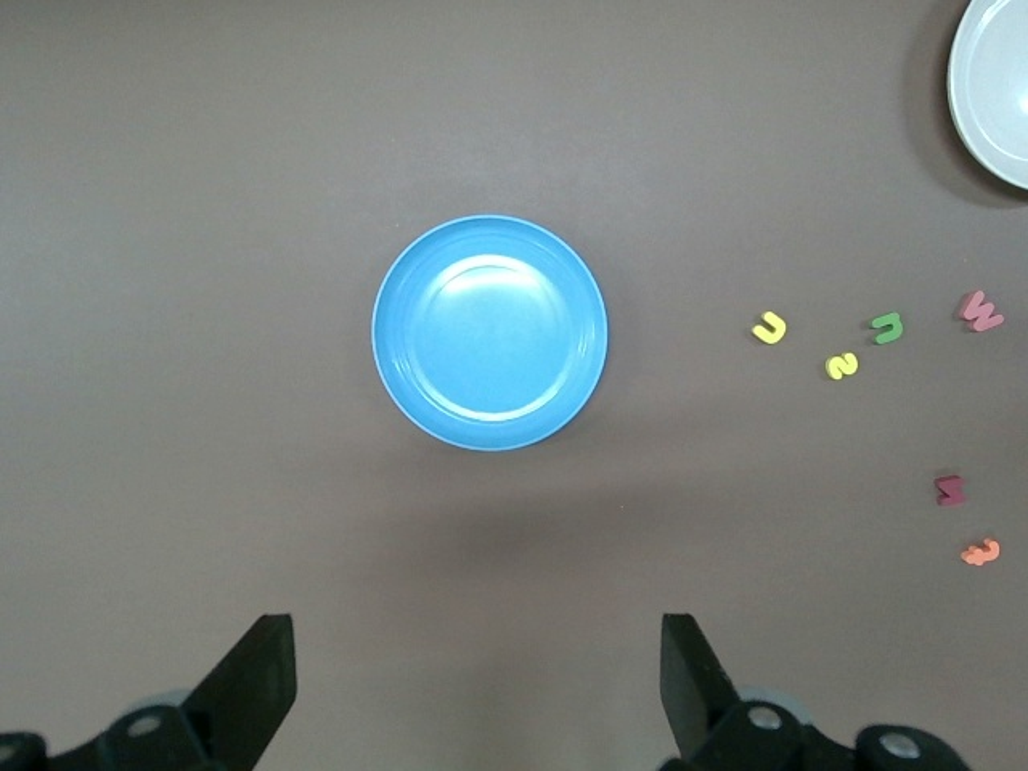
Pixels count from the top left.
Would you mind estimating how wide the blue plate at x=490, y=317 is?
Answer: 195 mm.
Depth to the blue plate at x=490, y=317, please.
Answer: 536 mm.
